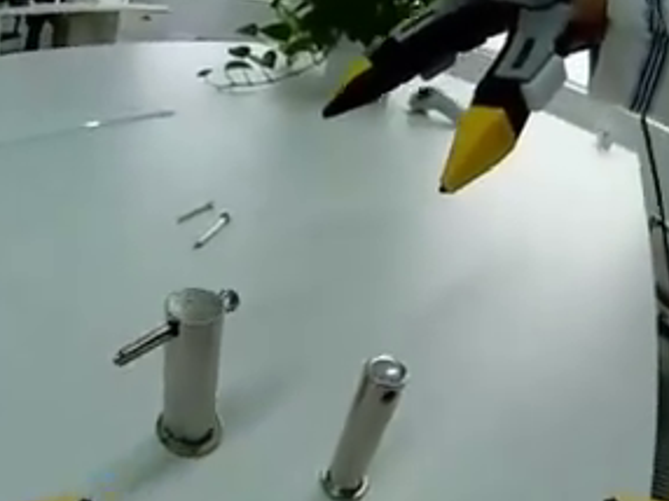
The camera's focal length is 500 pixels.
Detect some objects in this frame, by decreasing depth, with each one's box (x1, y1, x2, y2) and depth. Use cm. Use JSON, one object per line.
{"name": "silver metal cylinder", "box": [157, 288, 236, 457], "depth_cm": 17.2}
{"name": "small metal pin", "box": [112, 321, 178, 368], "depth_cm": 14.4}

